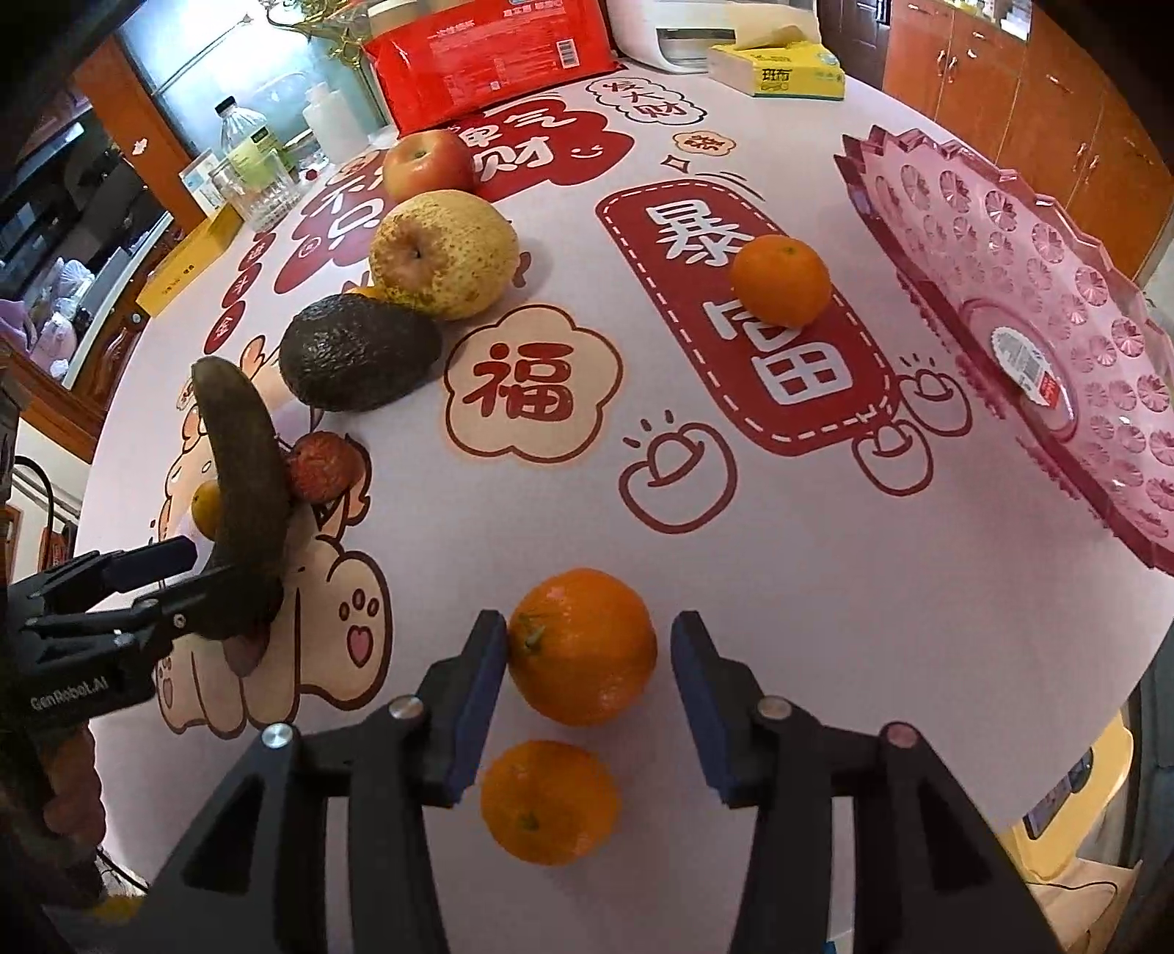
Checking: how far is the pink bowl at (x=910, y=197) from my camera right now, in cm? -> 15.4
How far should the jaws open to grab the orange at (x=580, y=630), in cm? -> 3.7
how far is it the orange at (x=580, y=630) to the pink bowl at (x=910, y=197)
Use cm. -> 27.4
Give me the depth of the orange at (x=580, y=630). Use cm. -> 9.8
